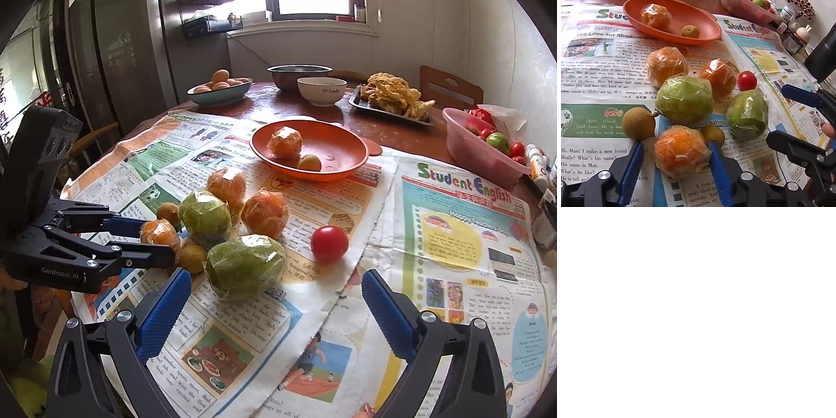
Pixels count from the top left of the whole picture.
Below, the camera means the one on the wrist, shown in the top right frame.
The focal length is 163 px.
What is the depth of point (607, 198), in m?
0.064
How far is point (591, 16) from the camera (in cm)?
20.2
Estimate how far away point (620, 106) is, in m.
0.142
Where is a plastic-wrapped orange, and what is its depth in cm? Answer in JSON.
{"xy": [680, 151], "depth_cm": 10.1}
